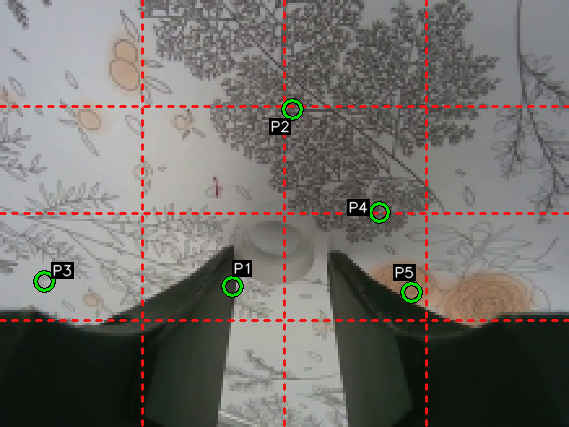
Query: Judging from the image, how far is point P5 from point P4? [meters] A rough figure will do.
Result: Looks like 0.05 metres.
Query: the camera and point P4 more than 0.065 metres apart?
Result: Yes.
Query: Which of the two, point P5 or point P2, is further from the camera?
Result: The more distant is point P5.
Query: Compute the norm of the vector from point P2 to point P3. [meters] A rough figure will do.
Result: Roughly 0.15 metres.
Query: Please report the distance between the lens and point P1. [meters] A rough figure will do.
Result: About 0.13 metres.
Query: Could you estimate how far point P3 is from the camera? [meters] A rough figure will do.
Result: 0.17 metres or so.
